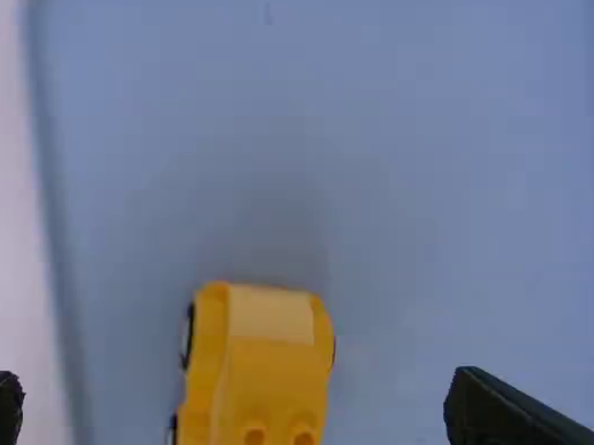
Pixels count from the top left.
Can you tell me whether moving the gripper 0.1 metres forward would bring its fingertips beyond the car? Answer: yes
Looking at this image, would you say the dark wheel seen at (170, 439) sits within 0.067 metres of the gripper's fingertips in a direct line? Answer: no
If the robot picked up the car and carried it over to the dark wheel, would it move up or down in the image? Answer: down
